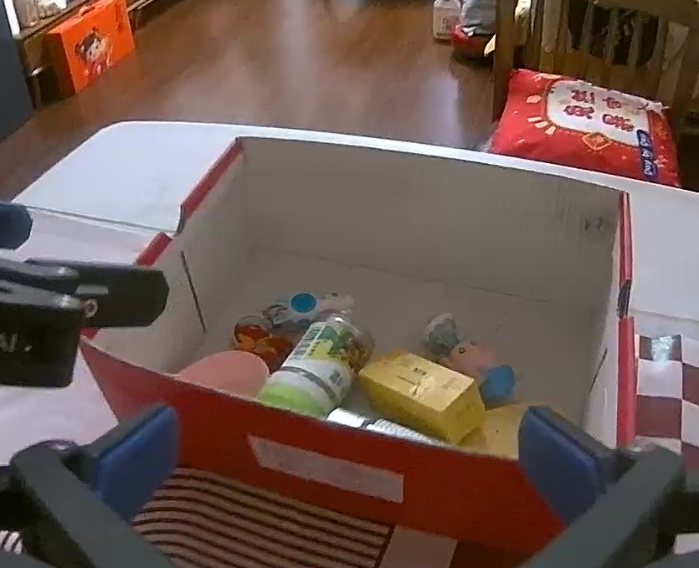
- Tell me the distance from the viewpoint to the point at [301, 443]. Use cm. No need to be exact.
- 28 centimeters
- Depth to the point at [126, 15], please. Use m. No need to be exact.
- 2.61 meters
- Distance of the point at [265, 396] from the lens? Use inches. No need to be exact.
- 14 inches
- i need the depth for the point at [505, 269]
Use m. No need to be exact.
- 0.43 meters
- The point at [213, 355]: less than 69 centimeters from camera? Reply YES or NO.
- YES
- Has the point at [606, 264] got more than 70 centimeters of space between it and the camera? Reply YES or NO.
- NO
